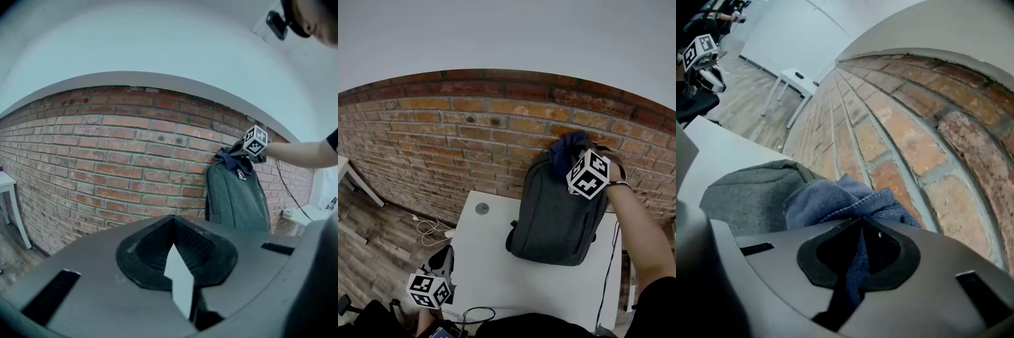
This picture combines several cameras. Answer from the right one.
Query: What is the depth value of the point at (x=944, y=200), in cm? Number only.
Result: 6.8
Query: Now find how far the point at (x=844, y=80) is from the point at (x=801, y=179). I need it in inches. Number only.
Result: 25.3
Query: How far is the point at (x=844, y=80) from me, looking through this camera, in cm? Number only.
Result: 48.2
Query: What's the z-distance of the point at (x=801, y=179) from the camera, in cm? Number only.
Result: 14.5
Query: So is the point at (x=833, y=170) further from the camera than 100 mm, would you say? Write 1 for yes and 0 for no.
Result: 1
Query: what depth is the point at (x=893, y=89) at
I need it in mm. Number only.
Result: 171
